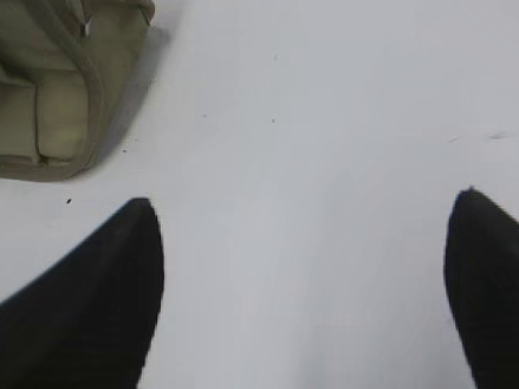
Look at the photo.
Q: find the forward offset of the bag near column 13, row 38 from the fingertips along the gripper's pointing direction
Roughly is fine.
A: about 8 inches
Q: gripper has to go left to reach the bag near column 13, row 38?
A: yes
